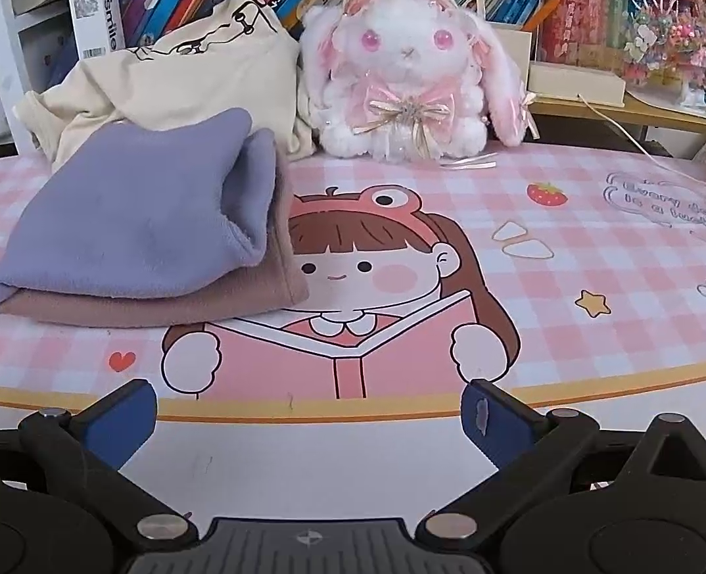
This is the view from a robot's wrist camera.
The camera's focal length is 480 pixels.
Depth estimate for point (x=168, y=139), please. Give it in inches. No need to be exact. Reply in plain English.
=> Point (x=168, y=139) sits 15 in from the camera.
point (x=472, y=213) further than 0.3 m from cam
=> yes
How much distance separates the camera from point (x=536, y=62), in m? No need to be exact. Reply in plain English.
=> The distance between the lens and point (x=536, y=62) is 0.49 m.
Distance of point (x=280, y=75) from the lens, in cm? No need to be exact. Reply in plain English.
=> In this image, the depth of point (x=280, y=75) is roughly 43 cm.
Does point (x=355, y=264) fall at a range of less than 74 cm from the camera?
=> yes
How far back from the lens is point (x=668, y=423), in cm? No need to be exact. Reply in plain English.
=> In camera coordinates, point (x=668, y=423) has a depth of 8 cm.
